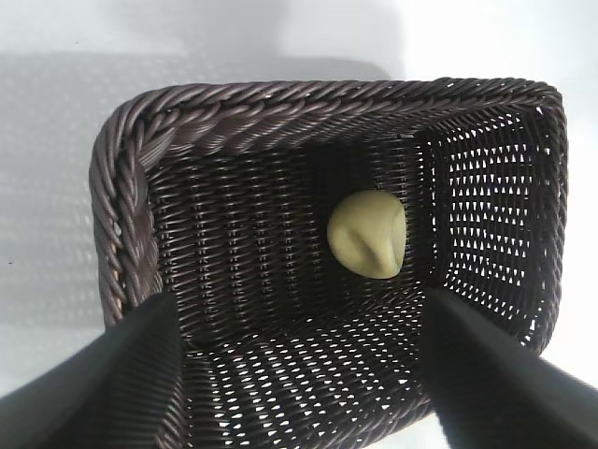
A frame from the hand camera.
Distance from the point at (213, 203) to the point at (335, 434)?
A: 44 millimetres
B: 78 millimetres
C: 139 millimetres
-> C
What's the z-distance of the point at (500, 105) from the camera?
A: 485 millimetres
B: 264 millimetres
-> B
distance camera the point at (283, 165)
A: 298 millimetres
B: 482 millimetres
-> A
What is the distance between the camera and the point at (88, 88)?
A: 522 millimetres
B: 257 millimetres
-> B
